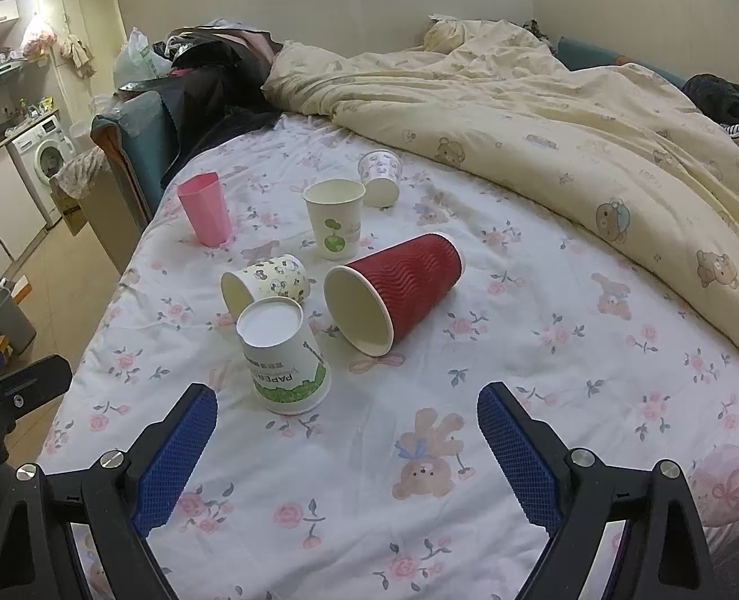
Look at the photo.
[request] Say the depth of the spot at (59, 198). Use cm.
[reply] About 72.3 centimetres.
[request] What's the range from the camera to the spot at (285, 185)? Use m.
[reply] About 0.553 metres.
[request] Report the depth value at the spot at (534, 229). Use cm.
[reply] About 40.2 centimetres.
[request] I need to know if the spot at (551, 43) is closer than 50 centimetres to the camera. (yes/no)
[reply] No.
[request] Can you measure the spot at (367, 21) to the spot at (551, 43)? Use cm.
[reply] About 86.2 centimetres.
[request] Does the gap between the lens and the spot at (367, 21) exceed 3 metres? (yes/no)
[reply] No.
